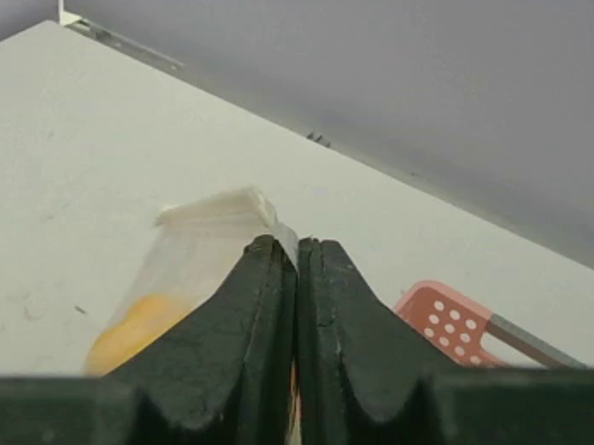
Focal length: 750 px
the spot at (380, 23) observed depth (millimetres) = 796
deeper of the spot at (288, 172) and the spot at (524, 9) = spot at (288, 172)
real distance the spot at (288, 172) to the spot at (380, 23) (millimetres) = 194
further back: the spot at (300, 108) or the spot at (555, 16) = spot at (300, 108)
